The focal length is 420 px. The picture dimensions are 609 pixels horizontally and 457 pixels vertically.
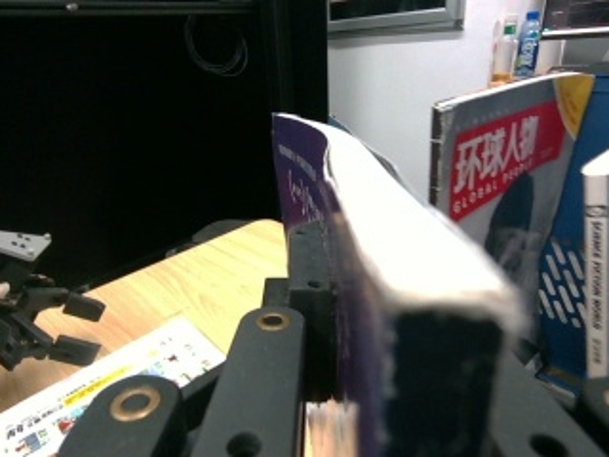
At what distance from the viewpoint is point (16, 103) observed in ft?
3.94

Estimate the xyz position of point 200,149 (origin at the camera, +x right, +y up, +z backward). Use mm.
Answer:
(-429, 328, -1715)

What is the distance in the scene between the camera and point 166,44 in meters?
1.47

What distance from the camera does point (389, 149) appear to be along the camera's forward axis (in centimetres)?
175.5

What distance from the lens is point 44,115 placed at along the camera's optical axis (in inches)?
49.90

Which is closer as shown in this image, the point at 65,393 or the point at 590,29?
the point at 65,393

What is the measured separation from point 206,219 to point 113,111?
0.63 m

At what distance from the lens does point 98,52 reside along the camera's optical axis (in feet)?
4.31

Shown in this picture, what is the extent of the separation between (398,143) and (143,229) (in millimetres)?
1097

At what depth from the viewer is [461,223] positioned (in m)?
0.23

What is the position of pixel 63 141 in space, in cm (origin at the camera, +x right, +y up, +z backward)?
(-78.0, 28.1, -133.1)

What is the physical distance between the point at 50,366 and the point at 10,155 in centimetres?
106.3

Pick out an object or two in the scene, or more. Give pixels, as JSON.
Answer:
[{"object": "red title band", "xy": [503, 143]}]

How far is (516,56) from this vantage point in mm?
1403

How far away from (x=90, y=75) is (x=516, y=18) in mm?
1411

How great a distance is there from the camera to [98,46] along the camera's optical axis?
1309 millimetres

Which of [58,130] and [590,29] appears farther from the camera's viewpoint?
[590,29]
